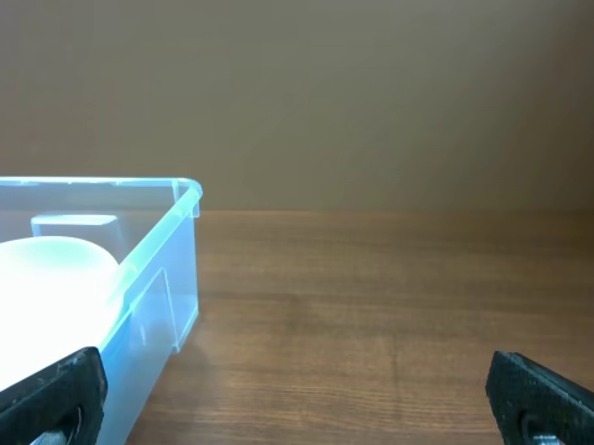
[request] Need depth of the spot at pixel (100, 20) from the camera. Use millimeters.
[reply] 532 millimeters
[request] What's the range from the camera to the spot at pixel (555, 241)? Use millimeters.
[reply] 532 millimeters
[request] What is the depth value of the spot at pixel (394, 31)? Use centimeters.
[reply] 51.6 centimeters
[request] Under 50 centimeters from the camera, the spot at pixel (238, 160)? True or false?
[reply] False
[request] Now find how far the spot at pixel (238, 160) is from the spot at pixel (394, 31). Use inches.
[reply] 11.1 inches
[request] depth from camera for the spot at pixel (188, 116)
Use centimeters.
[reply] 58.8 centimeters
